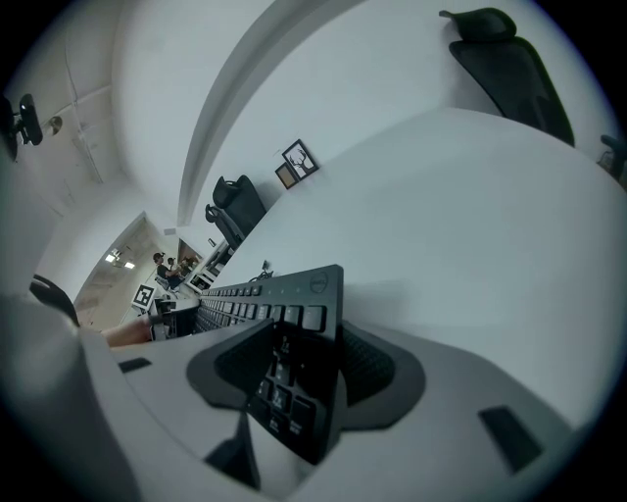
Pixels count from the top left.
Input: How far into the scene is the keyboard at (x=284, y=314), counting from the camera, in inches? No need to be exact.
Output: 4 inches
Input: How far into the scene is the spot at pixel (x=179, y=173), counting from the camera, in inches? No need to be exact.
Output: 39 inches
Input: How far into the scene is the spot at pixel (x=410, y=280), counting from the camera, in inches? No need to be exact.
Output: 4 inches
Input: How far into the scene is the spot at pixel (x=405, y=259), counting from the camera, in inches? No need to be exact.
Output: 5 inches
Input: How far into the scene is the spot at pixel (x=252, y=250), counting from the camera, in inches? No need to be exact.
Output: 19 inches
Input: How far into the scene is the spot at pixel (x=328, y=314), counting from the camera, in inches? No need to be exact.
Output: 4 inches
